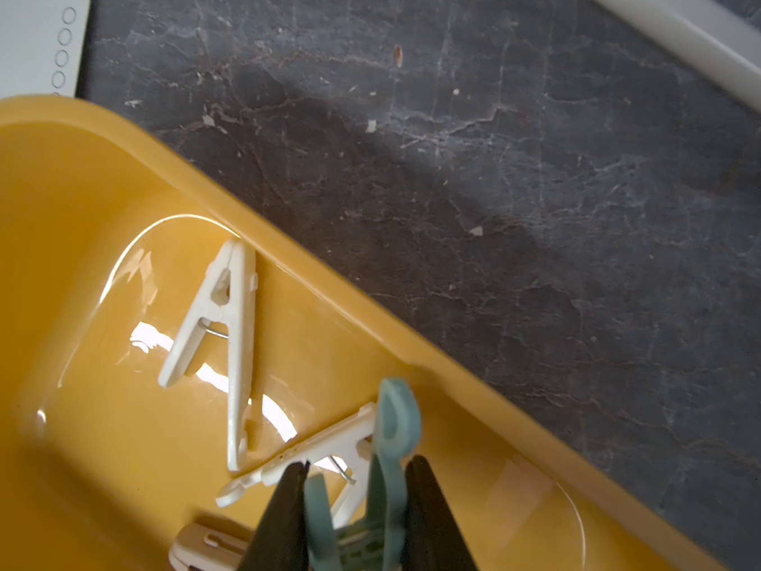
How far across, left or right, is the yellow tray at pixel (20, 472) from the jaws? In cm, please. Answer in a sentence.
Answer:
Relative to the jaws, the side-to-side position of the yellow tray is 13.4 cm left.
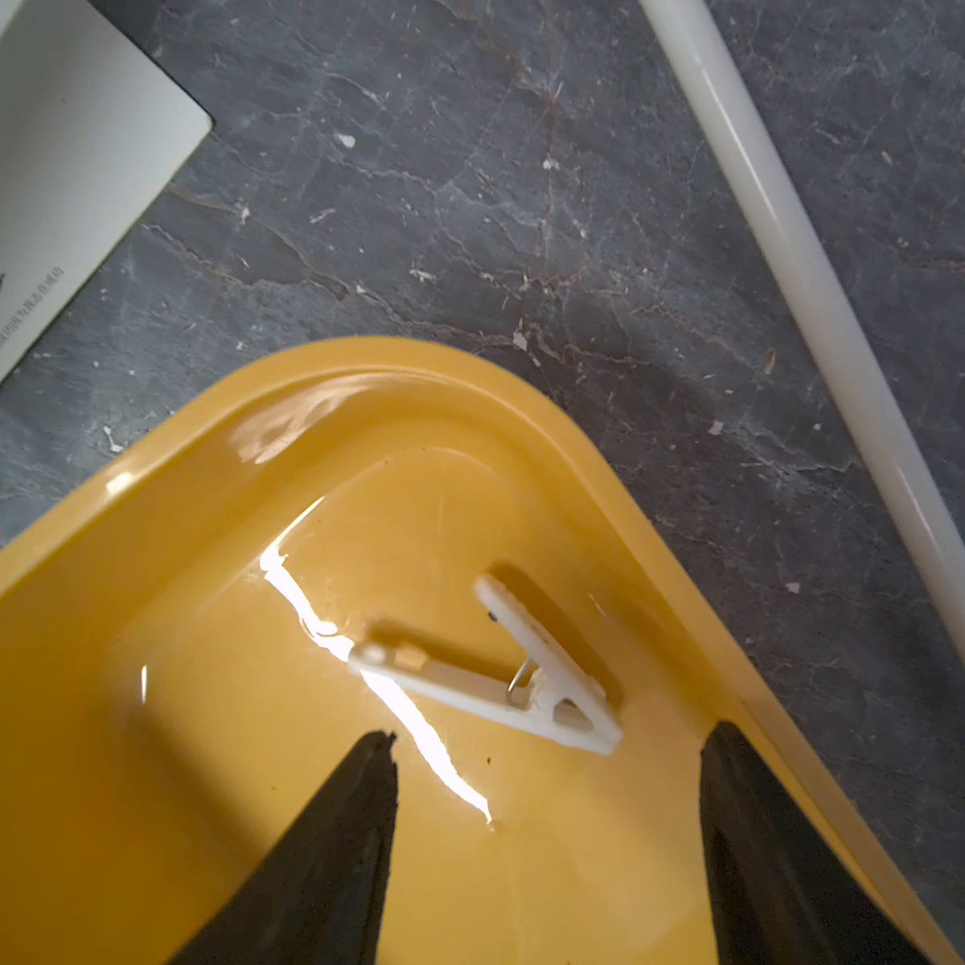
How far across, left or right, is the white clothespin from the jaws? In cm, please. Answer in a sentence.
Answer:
Relative to the jaws, the side-to-side position of the white clothespin is 0.3 cm right.
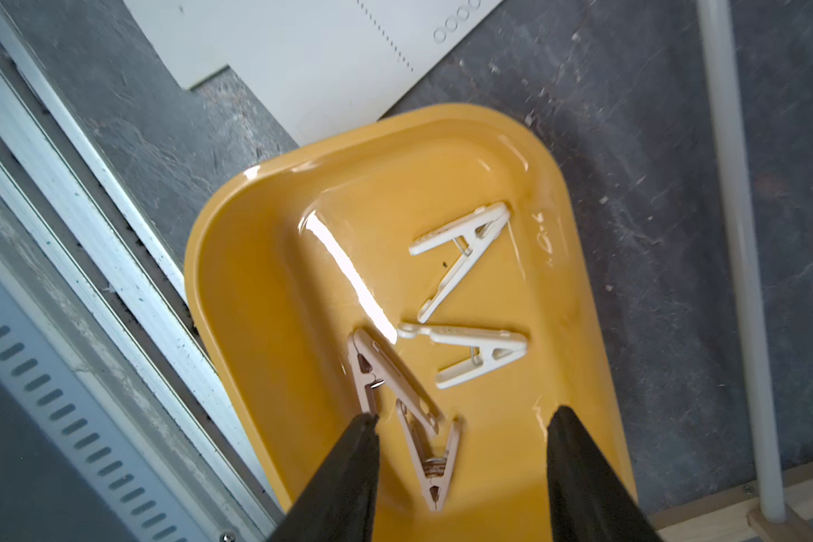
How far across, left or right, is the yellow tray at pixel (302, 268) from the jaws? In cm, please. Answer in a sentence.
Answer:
Relative to the jaws, the side-to-side position of the yellow tray is 9.2 cm left.
